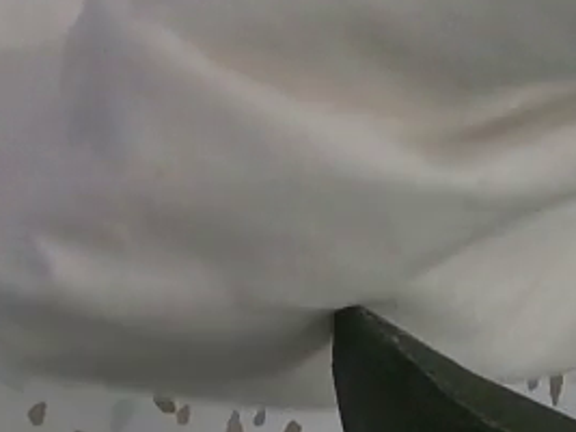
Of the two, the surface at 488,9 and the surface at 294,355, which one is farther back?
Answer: the surface at 294,355
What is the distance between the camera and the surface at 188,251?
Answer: approx. 14.4 cm
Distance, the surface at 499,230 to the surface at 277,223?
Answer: approx. 4.1 cm
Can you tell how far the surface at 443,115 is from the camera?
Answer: approx. 14.3 cm
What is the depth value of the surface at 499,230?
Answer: approx. 15.4 cm
